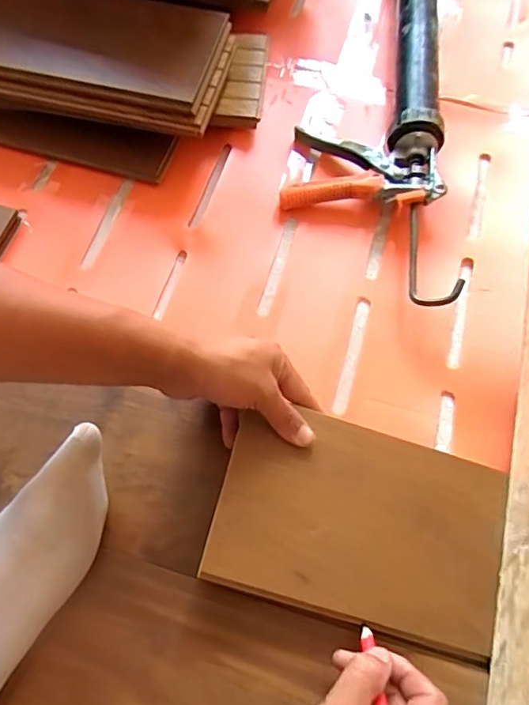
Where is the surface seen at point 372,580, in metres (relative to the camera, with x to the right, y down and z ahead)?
(0.085, 0.181, 0.410)

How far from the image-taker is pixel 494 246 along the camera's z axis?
597 mm

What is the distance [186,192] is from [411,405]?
349 millimetres

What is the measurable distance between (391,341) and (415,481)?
15.5cm

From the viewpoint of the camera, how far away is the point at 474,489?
45.9 centimetres

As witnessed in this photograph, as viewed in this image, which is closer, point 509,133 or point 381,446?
point 381,446

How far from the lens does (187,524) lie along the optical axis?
1.455 ft

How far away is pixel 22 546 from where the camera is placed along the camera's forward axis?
360 mm

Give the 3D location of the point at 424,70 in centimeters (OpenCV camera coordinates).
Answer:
(18.7, -33.2, 63.1)

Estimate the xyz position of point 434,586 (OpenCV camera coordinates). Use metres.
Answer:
(0.136, 0.188, 0.417)

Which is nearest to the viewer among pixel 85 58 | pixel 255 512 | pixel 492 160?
pixel 255 512

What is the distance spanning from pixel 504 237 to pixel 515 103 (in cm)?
18.6

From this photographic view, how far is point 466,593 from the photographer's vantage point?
0.417 m

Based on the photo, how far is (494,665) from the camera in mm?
397

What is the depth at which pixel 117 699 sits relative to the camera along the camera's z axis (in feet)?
1.258

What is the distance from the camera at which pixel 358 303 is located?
1.837ft

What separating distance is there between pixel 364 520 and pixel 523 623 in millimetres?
129

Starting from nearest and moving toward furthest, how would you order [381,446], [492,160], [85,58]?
[381,446] → [85,58] → [492,160]

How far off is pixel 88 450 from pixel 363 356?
28.6 centimetres

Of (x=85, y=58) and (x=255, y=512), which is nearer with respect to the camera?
(x=255, y=512)

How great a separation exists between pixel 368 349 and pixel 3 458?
36.8cm

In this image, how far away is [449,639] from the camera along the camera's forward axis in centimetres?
40.3

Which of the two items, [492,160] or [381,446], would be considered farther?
[492,160]
